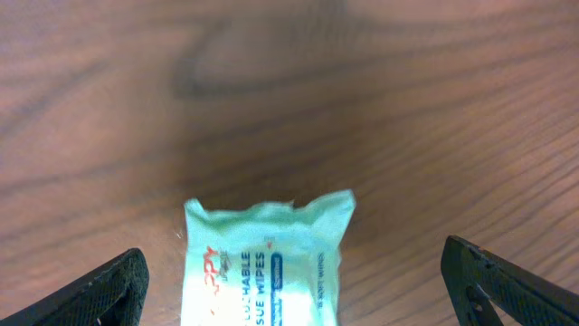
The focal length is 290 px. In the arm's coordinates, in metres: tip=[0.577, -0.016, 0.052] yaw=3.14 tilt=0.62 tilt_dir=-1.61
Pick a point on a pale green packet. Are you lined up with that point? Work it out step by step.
Pale green packet: pixel (262, 262)
Spot straight below the gripper: (284, 252)
Offset right in the image ≈ -0.011 m
Offset up in the image ≈ -0.005 m
Image right, in the arm's axes = (cos(yaw), sin(yaw)) = (cos(3.14), sin(3.14)) = (-1.000, 0.002)
Image up, in the arm's axes = (-sin(yaw), cos(yaw)) = (-0.002, -1.000)
Move = offset right × image right + offset up × image up = -0.011 × (-1.000, 0.002) + (-0.005) × (-0.002, -1.000) = (0.011, 0.005) m
New position = tip + move = (0.577, -0.016) + (0.011, 0.005) = (0.588, -0.011) m
Length of the move = √(0.011² + 0.005²) = 0.012 m
Lined up (within 0.02 m)? 0.012 < 0.02, so yes
